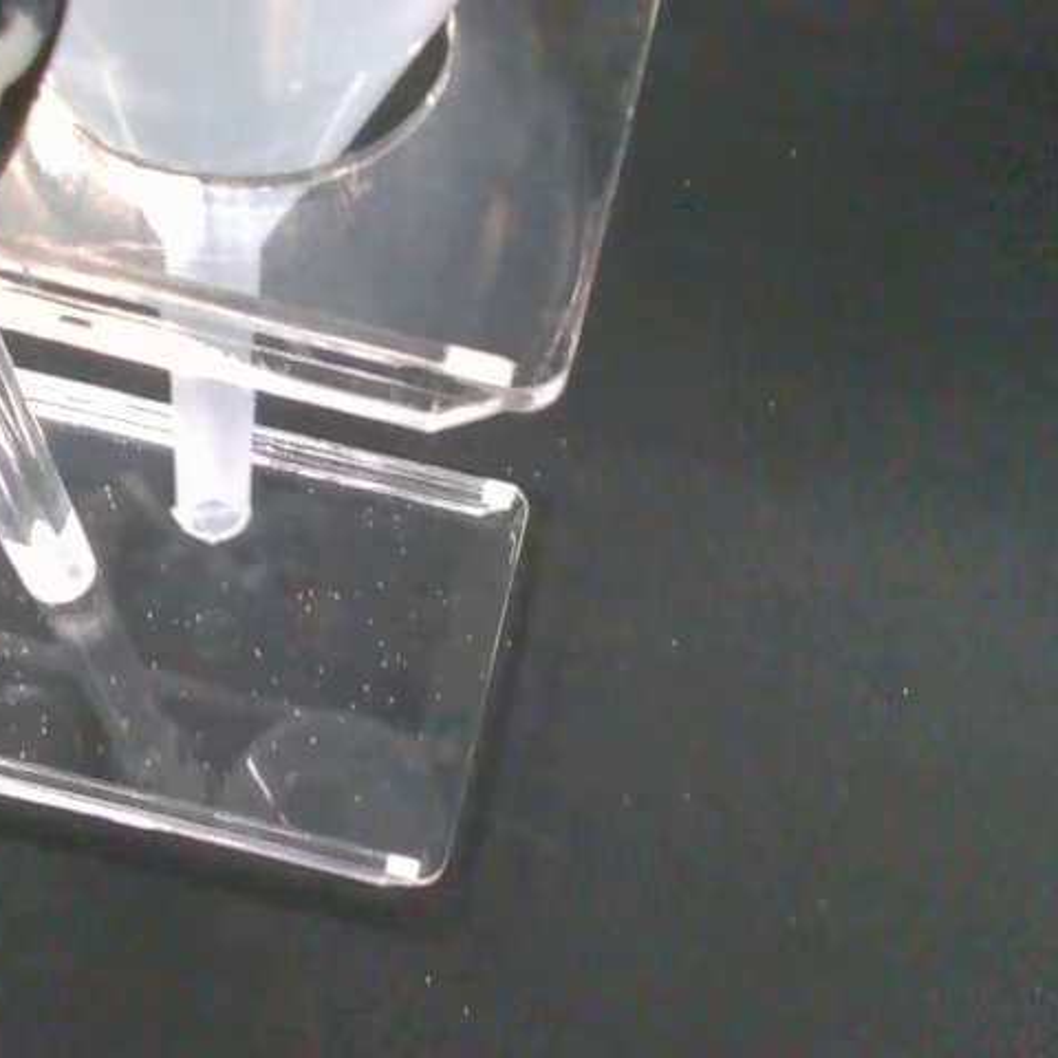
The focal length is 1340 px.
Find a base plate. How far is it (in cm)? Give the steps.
Location: (272, 693)
Edge pixels: (37, 803), (132, 400)
Size in the image = √((132 − 37)² + (803 − 400)²) = 414 px
Actual size ≈ 10.0 cm
Distance = focal length × actual size ÷ size in the image = 1340 × 10.0 ÷ 414 = 32.4 cm
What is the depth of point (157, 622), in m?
0.304
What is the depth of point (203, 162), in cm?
13.2
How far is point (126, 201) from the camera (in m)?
0.135
